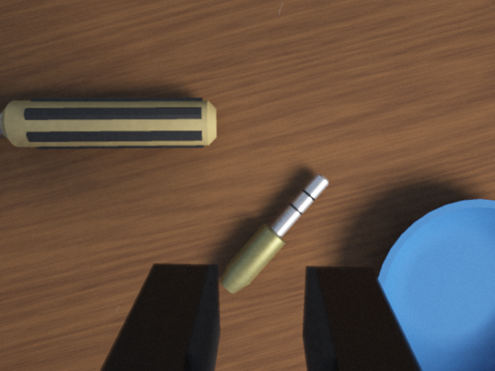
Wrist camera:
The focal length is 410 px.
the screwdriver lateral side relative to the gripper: left
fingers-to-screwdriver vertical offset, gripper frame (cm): 3.6 up
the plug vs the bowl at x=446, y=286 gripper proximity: plug
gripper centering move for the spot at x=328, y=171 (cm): 2.7 to the right, 1.3 up
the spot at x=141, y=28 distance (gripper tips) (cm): 11.5
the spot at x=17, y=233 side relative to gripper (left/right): left
